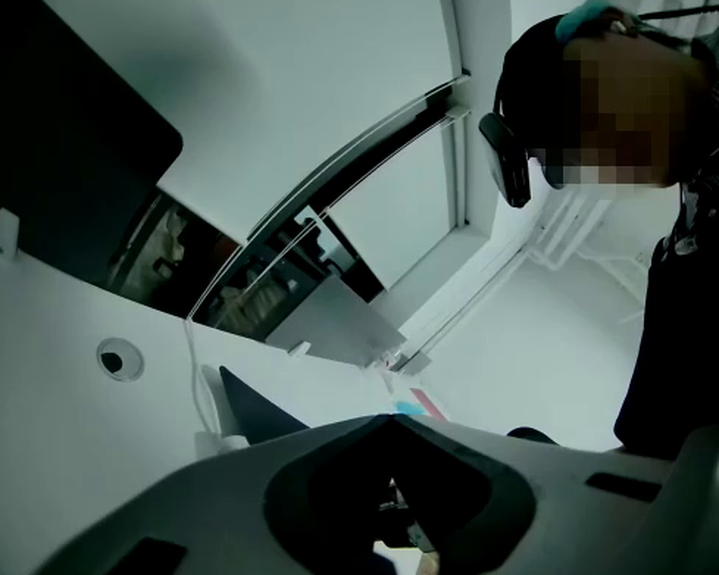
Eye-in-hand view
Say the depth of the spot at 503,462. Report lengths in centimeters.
4.5cm
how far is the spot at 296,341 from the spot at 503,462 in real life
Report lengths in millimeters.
584mm
